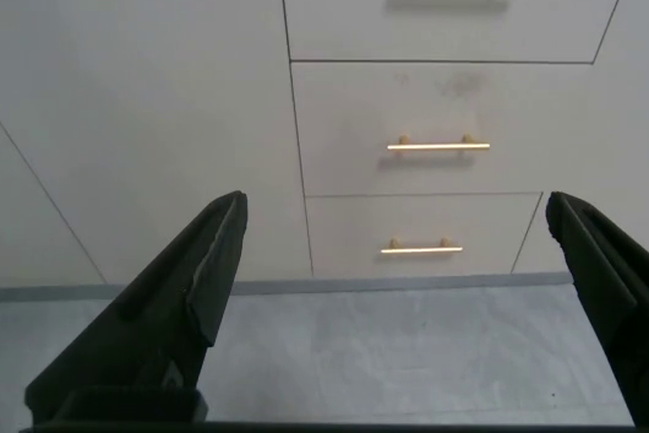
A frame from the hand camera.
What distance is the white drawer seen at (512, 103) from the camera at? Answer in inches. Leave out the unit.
21.0
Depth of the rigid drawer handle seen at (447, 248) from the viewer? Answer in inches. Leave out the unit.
27.4
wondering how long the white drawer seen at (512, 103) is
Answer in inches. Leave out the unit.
15.9
